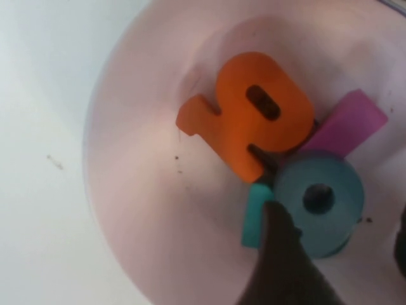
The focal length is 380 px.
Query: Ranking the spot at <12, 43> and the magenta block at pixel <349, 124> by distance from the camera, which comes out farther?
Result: the spot at <12, 43>
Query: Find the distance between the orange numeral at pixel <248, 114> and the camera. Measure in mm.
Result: approximately 130 millimetres
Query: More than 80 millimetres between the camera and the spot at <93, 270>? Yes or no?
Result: yes
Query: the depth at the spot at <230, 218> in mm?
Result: approximately 151 millimetres
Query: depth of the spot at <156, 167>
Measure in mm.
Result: approximately 145 millimetres
